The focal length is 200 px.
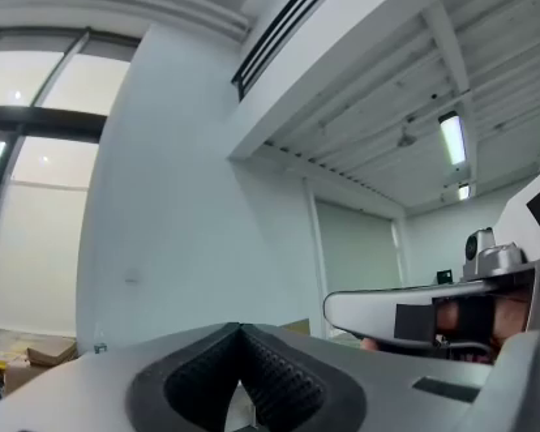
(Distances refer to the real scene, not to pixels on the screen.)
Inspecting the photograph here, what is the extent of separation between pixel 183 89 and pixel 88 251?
1834mm

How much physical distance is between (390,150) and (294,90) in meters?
1.846

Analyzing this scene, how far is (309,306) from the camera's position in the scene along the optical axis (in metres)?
2.006

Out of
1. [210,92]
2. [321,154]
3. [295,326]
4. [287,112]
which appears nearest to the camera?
[287,112]

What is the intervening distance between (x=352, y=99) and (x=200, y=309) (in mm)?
2228

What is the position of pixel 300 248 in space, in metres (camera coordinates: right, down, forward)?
(0.341, 0.356, 2.155)

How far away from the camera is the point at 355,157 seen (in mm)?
2571

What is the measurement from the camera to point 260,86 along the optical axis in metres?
1.563

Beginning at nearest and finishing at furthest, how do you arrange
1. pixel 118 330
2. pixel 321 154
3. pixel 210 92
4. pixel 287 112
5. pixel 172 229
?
1. pixel 118 330
2. pixel 172 229
3. pixel 287 112
4. pixel 210 92
5. pixel 321 154

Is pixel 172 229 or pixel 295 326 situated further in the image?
pixel 295 326

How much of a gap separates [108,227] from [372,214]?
14.858 feet

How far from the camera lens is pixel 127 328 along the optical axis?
949mm

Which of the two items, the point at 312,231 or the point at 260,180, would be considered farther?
the point at 312,231

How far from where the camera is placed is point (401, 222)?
485.8cm

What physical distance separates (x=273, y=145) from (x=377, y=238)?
10.353 ft

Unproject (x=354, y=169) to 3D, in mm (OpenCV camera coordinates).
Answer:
(1261, -701, 2872)

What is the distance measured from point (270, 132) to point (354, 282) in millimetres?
2605

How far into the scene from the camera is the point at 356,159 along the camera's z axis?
2.642 meters

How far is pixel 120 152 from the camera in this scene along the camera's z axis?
1231mm

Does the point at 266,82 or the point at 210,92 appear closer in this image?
the point at 266,82

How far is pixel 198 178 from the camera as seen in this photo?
5.295ft

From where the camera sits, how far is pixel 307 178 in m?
2.556

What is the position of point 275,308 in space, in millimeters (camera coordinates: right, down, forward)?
(72, 859, 1723)
